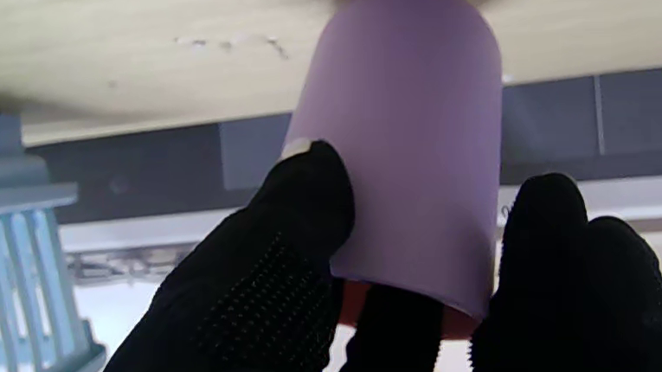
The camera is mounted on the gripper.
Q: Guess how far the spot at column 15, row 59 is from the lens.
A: The distance between the lens and the spot at column 15, row 59 is 203 mm.
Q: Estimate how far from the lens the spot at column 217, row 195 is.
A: The depth at the spot at column 217, row 195 is 529 mm.
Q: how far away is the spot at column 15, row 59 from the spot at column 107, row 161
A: Measured in 3D, the distance from the spot at column 107, row 161 to the spot at column 15, row 59 is 383 mm.
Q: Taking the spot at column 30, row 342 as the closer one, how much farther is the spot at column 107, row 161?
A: The extra depth of the spot at column 107, row 161 over the spot at column 30, row 342 is 258 mm.
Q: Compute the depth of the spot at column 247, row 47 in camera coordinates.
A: The spot at column 247, row 47 is at a depth of 216 mm.
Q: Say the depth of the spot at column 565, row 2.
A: The estimated depth of the spot at column 565, row 2 from the camera is 187 mm.
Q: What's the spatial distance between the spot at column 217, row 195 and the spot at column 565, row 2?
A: The estimated distance from the spot at column 565, row 2 to the spot at column 217, row 195 is 415 mm.
